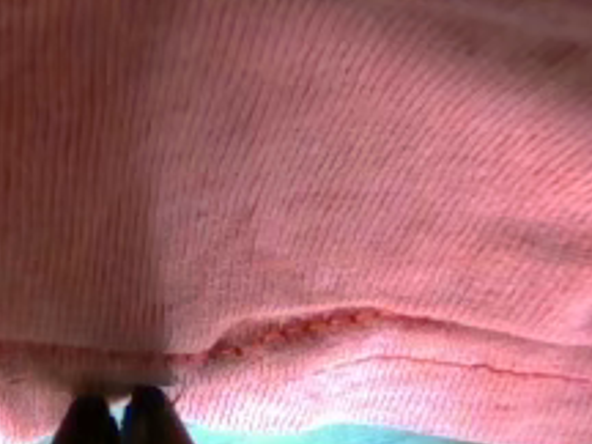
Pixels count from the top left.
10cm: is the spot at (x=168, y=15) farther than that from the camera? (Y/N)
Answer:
N.
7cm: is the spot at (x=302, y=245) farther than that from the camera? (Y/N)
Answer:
Y.
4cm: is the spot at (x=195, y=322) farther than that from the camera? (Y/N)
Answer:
Y.
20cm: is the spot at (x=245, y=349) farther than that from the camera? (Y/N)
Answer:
N.
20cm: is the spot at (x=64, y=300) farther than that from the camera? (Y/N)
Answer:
N.
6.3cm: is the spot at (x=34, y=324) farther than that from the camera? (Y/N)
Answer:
Y.
